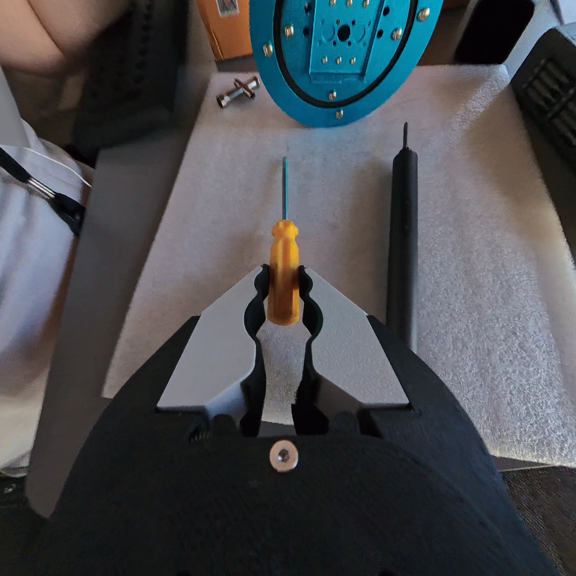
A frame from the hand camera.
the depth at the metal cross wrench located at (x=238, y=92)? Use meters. 0.229 m
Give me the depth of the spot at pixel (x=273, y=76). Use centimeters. 17.7 cm
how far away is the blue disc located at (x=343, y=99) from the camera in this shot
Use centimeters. 19.2 cm
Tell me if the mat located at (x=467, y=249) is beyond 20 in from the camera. Nope
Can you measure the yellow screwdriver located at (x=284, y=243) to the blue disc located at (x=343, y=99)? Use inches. 5.4 in
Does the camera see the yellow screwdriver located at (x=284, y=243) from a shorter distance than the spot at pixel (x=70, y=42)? Yep
